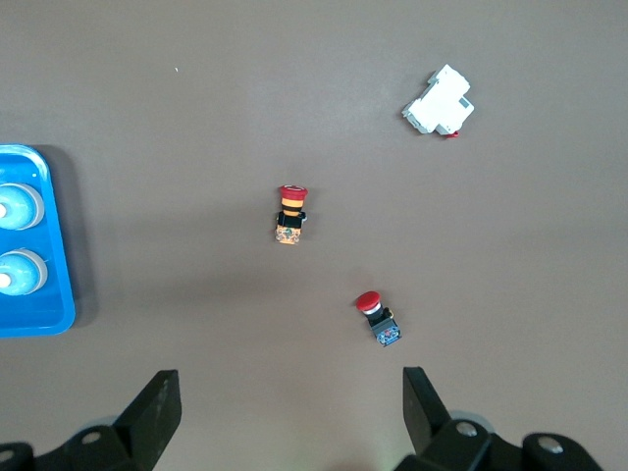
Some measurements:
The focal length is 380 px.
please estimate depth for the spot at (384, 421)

It's roughly 624 millimetres from the lens.

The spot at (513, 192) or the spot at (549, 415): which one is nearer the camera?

The spot at (513, 192), by the look of it.

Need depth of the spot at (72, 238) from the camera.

Around 538 millimetres.

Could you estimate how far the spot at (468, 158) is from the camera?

The spot at (468, 158) sits about 537 millimetres away.

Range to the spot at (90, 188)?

524 millimetres from the camera.

